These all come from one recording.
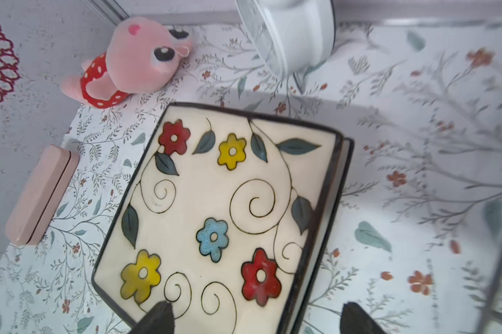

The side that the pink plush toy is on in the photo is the left.
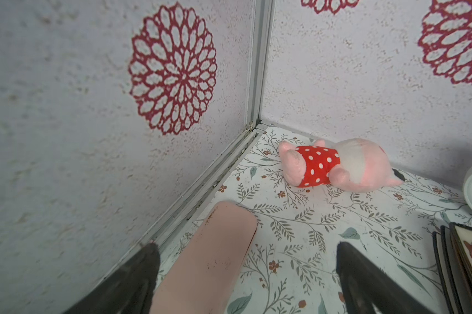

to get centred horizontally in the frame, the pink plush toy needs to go left.
